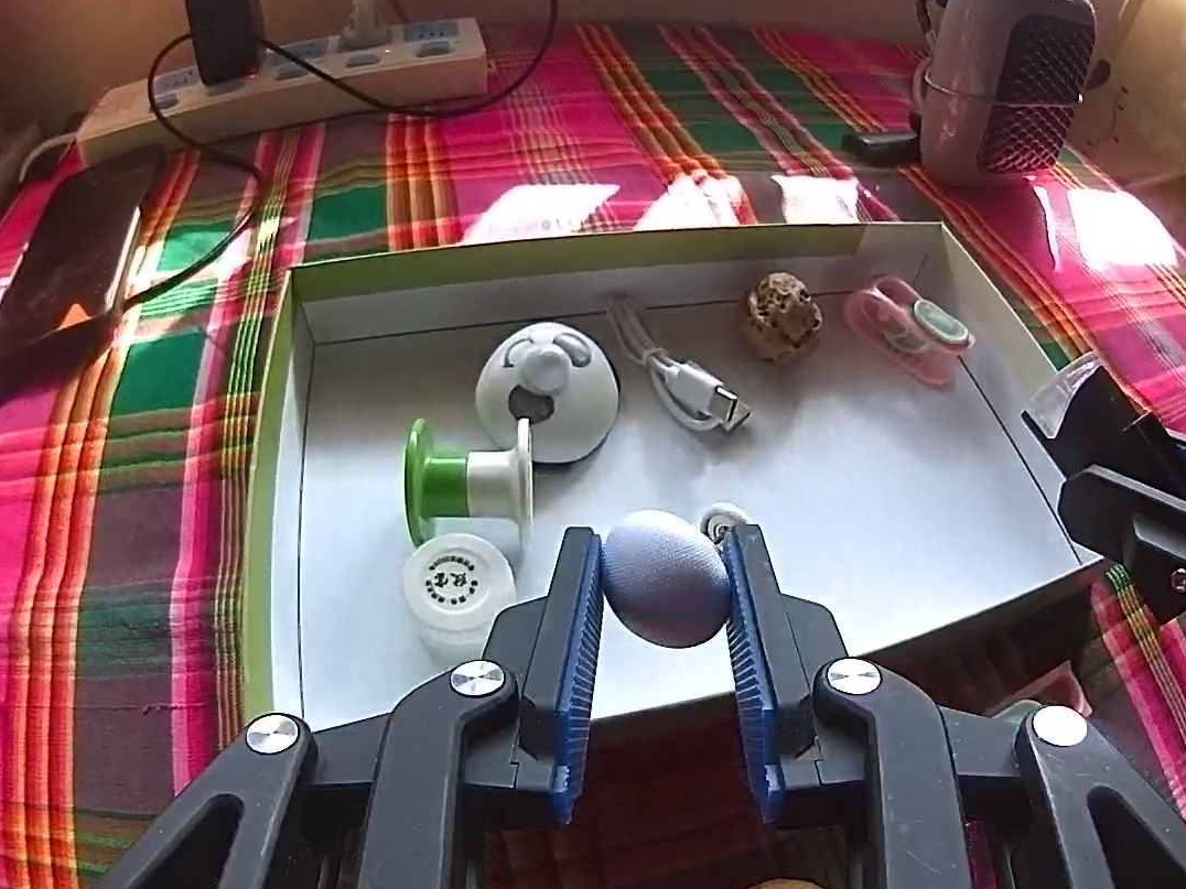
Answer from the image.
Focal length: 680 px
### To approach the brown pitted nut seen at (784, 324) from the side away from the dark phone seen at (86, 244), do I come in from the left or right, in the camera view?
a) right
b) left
a

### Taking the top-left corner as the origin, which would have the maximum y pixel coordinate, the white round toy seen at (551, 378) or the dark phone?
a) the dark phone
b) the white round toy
b

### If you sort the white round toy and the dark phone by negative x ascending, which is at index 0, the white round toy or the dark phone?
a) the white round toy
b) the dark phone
a

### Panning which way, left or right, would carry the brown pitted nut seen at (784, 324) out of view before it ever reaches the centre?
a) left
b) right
a

